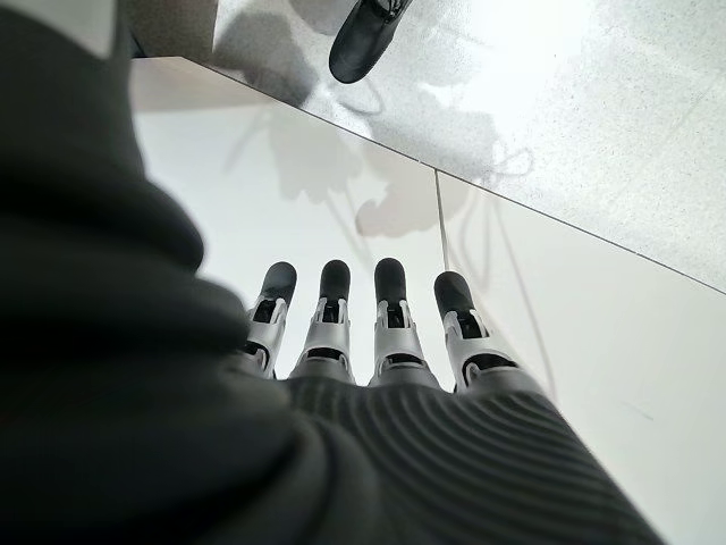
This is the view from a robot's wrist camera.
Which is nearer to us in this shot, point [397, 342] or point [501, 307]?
point [397, 342]
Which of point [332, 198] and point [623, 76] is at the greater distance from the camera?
point [623, 76]
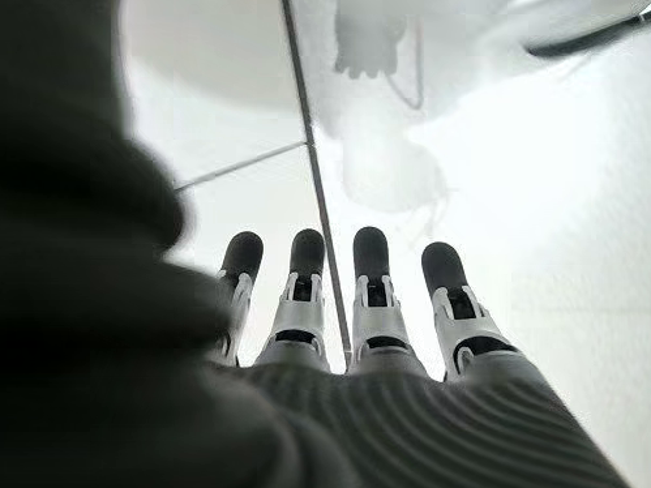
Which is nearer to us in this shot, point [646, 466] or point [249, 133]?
point [249, 133]
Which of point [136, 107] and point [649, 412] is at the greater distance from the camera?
point [649, 412]
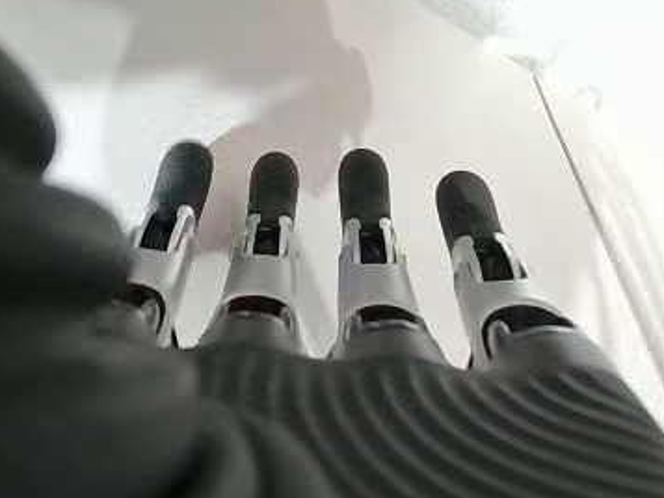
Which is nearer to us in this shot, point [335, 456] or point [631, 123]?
point [335, 456]
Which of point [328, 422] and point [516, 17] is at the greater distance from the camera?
point [516, 17]
